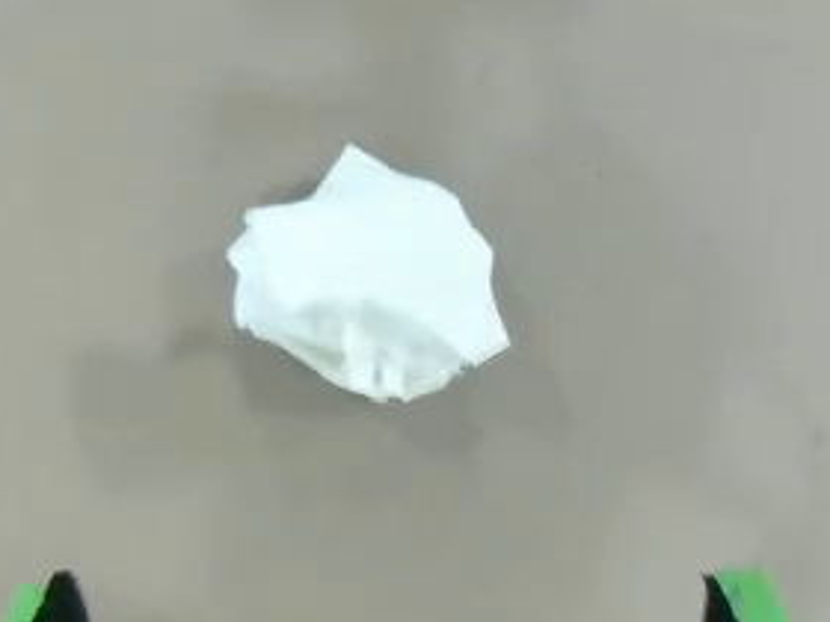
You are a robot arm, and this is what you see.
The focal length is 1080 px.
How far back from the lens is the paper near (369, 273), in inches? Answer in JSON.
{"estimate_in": 9.0}
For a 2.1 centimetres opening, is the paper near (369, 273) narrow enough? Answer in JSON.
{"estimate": false}
